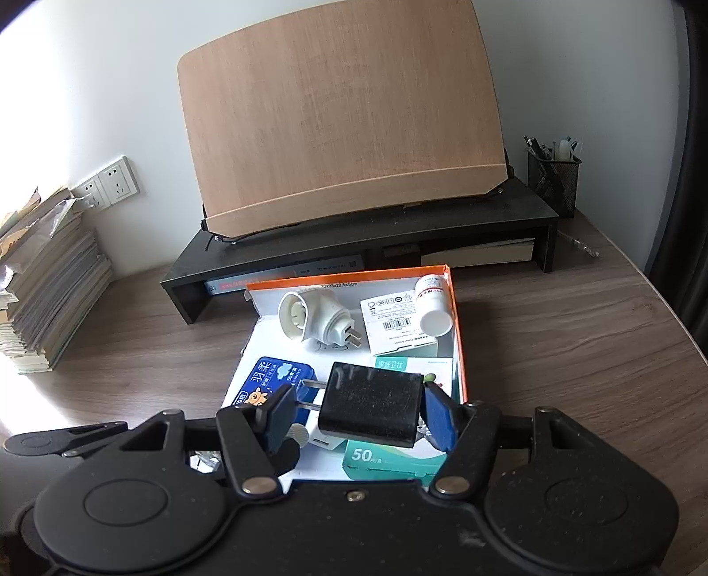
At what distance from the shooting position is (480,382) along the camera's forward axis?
0.271 m

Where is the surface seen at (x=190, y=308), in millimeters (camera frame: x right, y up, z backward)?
(-230, 4, -418)

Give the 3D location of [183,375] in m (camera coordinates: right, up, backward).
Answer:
(-0.205, -0.077, -0.350)

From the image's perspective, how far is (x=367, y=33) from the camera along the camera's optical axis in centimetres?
28.5

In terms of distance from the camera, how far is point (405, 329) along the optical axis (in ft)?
0.971

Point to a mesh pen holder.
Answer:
[553, 182]

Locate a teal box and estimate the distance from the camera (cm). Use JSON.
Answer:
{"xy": [390, 459], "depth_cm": 20.2}

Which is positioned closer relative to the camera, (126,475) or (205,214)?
(126,475)

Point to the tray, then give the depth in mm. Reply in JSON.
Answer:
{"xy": [445, 347], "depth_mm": 287}

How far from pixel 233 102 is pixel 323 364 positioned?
33.4 centimetres

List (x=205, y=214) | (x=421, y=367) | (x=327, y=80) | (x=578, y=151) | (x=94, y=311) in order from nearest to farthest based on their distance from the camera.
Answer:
(x=421, y=367)
(x=327, y=80)
(x=205, y=214)
(x=578, y=151)
(x=94, y=311)

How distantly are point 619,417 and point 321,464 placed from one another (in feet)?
0.837

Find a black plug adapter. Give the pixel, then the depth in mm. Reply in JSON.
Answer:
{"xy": [372, 410], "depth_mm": 129}

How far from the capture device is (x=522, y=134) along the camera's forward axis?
1.431ft

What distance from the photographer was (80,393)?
1.177 ft

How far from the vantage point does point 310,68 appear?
310 mm

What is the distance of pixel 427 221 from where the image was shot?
0.344 meters

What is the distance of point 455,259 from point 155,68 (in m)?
0.574

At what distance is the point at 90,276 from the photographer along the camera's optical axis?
0.546m

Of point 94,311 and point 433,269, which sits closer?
point 433,269

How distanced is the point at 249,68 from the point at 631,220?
76.4 centimetres
